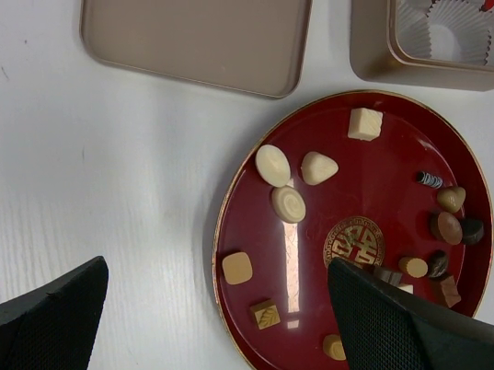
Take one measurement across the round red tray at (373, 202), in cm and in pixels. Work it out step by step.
Physical size ~ 29.3 cm
Edges: (228, 328), (469, 149)
Apparent size = sqrt((469 - 228)**2 + (328 - 149)**2) = 300 px
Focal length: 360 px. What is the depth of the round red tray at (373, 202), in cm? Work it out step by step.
Depth = focal length * physical size / apparent size = 360 * 29.3 / 300 = 35.2 cm
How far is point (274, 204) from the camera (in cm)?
32.7
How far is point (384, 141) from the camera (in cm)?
35.4
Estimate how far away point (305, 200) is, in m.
0.34
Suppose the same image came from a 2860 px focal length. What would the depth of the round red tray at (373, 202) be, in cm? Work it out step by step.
Depth = focal length * physical size / apparent size = 2860 * 29.3 / 300 = 279.3 cm
